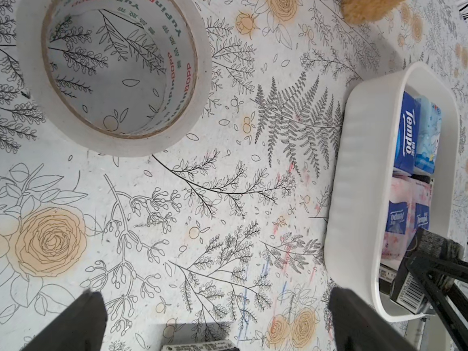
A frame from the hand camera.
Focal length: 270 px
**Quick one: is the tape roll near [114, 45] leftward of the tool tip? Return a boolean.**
True

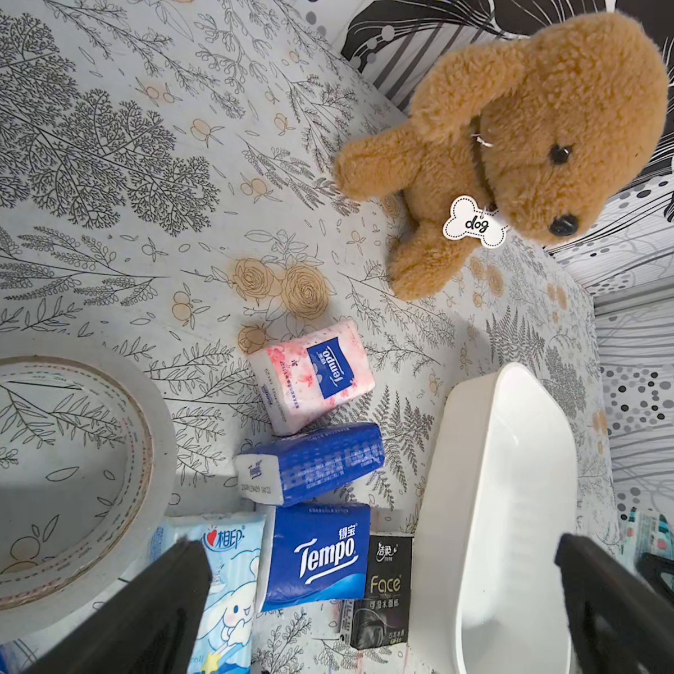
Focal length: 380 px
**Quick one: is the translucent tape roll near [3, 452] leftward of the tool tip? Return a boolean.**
True

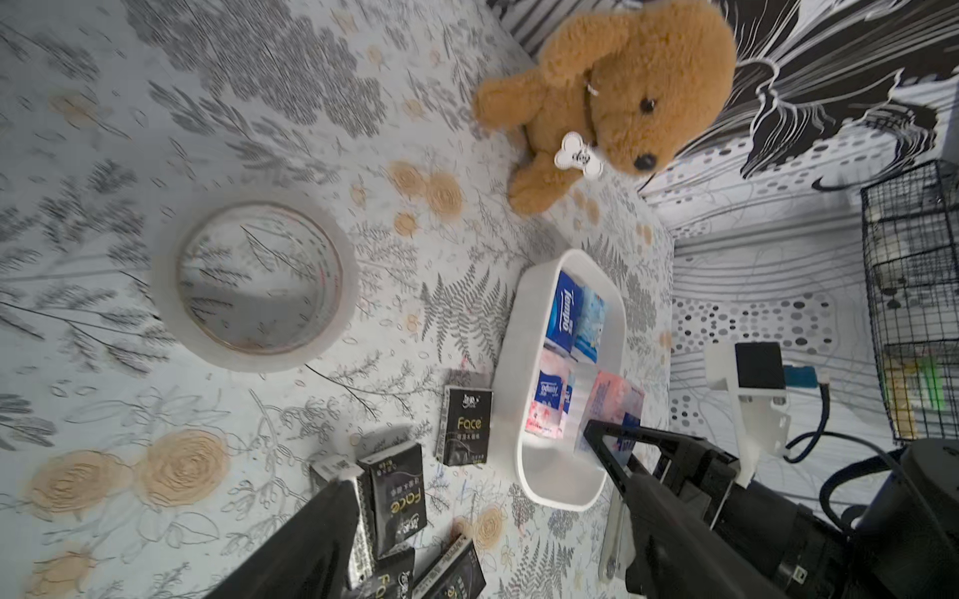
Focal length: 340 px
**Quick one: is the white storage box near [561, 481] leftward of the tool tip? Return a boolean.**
False

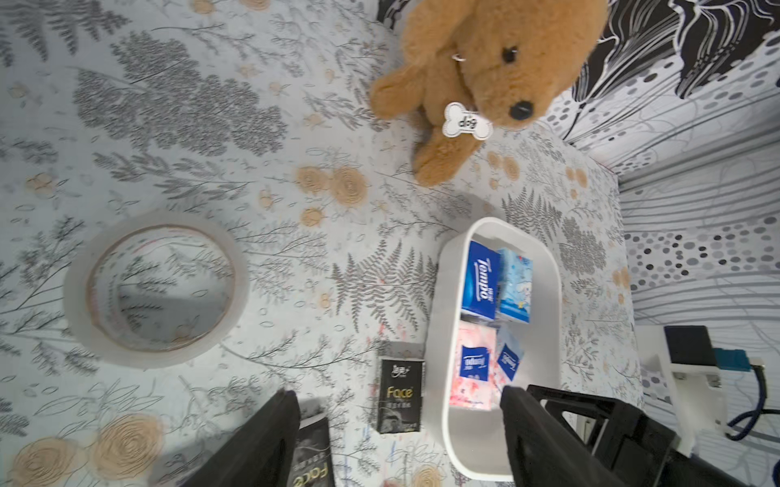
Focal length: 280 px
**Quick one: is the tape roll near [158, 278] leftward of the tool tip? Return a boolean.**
True

